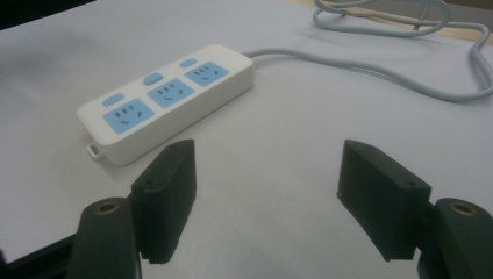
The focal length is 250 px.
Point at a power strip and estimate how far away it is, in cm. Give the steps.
Position in the image: (138, 114)
Opposite edges: (94, 139), (251, 61)
Size in the image = sqrt((251 - 94)^2 + (139 - 61)^2) = 175 px
Real size ≈ 16.2 cm
Distance from the camera = focal length * real size / size in the image = 250 * 16.2 / 175 = 23.1 cm
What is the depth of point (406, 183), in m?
0.068
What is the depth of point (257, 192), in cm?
19.0
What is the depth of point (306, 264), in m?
0.154
